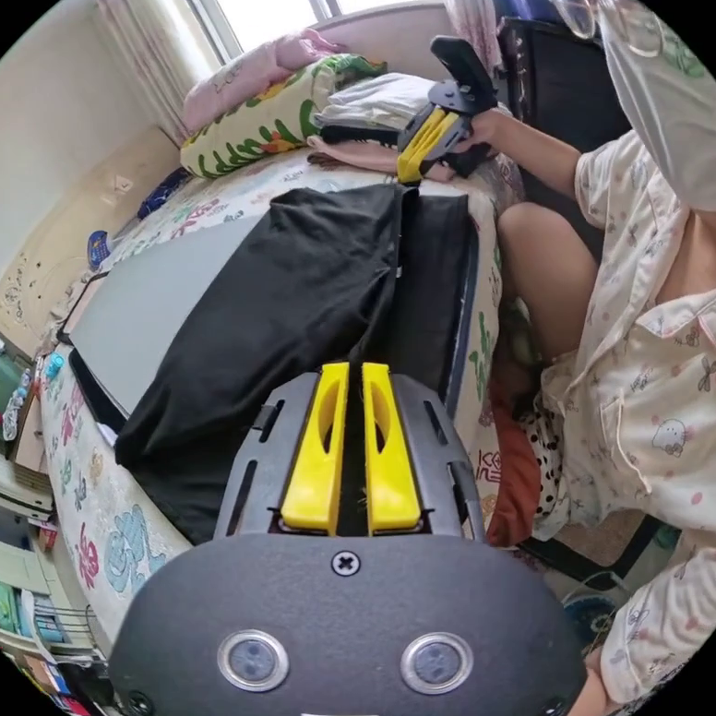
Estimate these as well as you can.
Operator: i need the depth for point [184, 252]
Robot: 0.662m
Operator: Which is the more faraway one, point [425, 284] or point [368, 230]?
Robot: point [368, 230]
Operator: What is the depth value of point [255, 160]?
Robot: 1.119m
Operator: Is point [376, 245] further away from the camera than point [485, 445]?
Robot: nope
